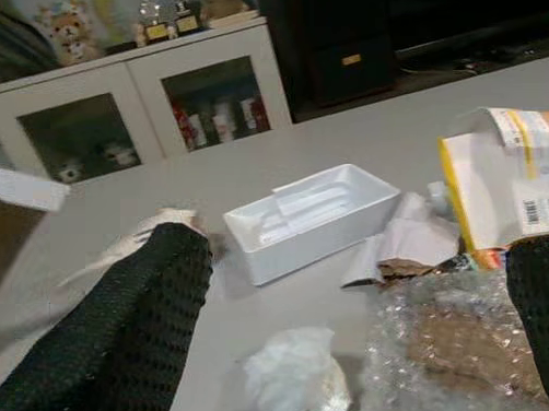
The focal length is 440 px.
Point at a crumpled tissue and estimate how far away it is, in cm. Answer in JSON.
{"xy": [298, 378], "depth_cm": 21.9}
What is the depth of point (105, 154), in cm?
113.2
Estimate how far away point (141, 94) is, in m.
1.048
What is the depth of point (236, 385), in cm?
25.9
